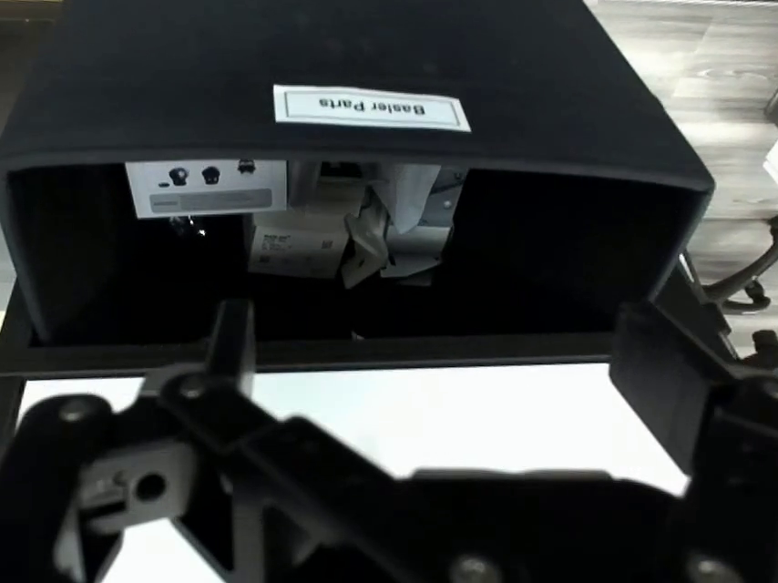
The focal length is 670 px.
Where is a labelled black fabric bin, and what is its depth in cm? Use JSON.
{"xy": [215, 15], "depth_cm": 36.6}
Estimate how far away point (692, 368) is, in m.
0.127
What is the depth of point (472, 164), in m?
0.293
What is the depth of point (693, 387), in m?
0.128
